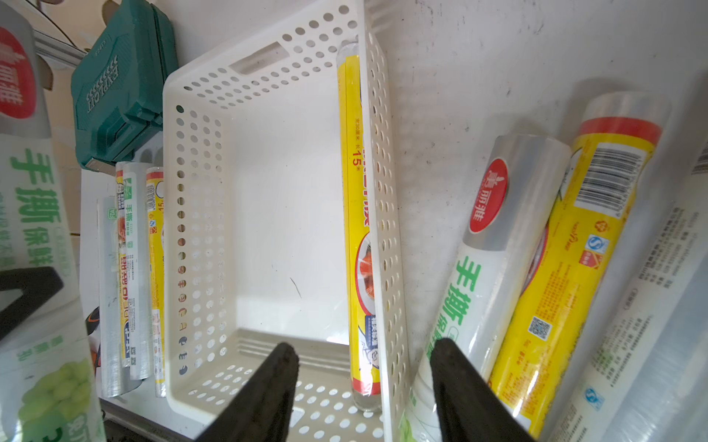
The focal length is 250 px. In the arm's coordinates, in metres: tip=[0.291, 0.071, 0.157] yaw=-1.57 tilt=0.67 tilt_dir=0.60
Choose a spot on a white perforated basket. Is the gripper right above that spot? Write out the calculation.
White perforated basket: pixel (267, 57)
Where the gripper would land: (423, 287)
Offset right in the image ≈ -0.148 m
Offset up in the image ≈ 0.219 m
Image right, in the arm's axes = (cos(yaw), sin(yaw)) = (cos(-1.57), sin(-1.57)) = (0.001, -1.000)
Image up, in the arm's axes = (-sin(yaw), cos(yaw)) = (1.000, 0.001)
Move = offset right · image right + offset up · image up = -0.148 · (0.001, -1.000) + 0.219 · (1.000, 0.001) = (0.219, 0.148) m
Target = tip + move = (0.291, 0.071) + (0.219, 0.148) = (0.510, 0.219) m
Distance to move = √(0.219² + 0.148²) = 0.264 m
Lined up (within 0.02 m)? 0.264 ≥ 0.02, so no
